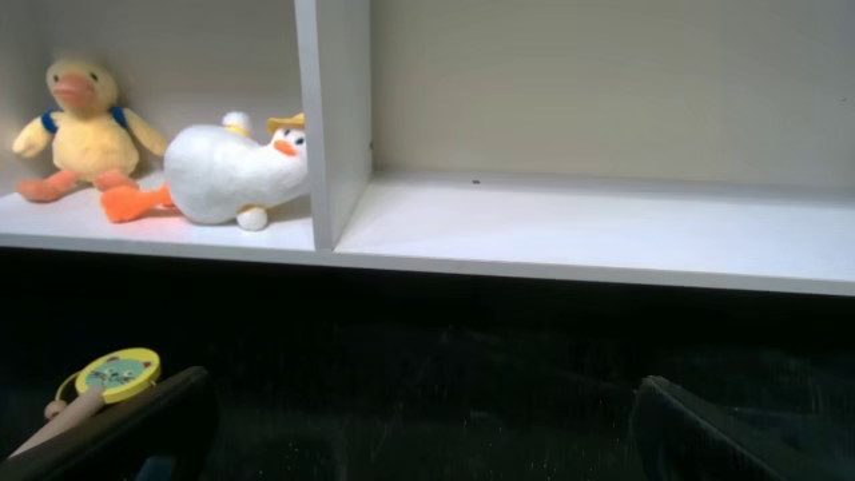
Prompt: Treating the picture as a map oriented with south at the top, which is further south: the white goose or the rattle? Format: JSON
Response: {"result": "the white goose"}

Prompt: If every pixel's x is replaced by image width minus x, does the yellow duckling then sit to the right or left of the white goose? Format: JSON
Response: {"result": "right"}

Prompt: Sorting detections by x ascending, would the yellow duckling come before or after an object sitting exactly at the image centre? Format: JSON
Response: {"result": "before"}

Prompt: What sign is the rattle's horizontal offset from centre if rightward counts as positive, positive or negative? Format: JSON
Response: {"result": "negative"}

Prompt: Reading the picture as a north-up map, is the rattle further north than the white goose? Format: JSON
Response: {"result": "no"}

